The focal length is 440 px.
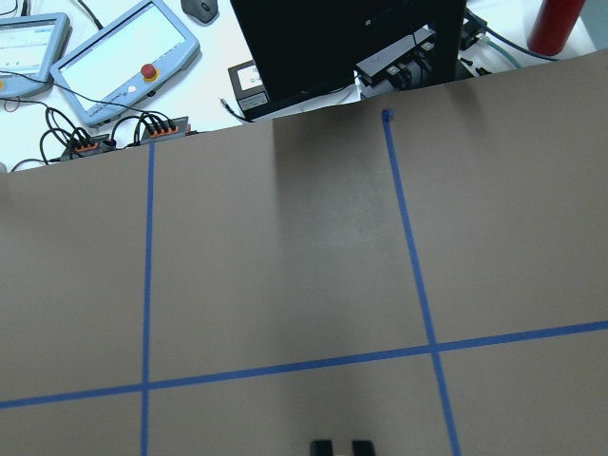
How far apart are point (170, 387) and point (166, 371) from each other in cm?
2.2

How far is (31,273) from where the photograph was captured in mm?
718

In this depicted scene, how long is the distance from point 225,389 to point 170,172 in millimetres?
363

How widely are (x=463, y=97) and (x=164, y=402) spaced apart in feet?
2.069

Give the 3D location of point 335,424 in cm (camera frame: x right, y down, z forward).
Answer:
(3.9, 25.0, 55.6)

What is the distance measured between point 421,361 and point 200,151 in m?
0.476

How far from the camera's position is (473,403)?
536mm

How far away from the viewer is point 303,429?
56.0 centimetres

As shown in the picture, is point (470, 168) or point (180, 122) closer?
point (470, 168)

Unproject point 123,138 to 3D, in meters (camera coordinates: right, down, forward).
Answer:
(-0.371, -0.181, 0.899)

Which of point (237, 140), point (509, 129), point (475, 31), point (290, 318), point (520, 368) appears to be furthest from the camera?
point (475, 31)

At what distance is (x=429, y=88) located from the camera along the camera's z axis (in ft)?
2.305

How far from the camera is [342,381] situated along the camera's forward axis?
0.572 meters

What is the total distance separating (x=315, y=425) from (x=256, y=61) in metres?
0.499

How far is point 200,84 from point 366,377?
675mm

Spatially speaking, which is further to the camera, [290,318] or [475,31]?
[475,31]

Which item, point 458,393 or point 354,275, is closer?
point 458,393

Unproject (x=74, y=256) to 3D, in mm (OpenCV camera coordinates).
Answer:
(-375, 49, 714)

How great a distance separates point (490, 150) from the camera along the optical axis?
64.7 cm

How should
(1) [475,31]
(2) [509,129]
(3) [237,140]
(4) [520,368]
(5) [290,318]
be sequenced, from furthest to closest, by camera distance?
1. (1) [475,31]
2. (3) [237,140]
3. (2) [509,129]
4. (5) [290,318]
5. (4) [520,368]

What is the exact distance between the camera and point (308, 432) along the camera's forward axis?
21.98 inches

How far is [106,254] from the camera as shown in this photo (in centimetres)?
70.4

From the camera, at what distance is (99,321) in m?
0.665
